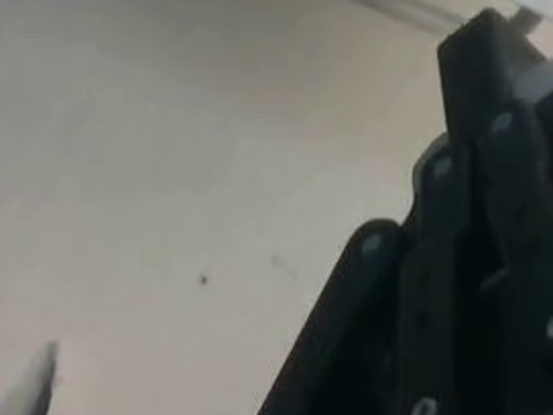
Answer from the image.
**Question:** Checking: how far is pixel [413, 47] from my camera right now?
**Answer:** Roughly 534 millimeters from the viewpoint.

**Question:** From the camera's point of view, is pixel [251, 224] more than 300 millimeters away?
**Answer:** Yes.

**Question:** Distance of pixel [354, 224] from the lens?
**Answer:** The camera is 557 millimeters from pixel [354, 224].

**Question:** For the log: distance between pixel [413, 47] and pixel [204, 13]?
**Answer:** I'd say 94 millimeters.

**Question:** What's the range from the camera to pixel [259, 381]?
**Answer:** The camera is 573 millimeters from pixel [259, 381].

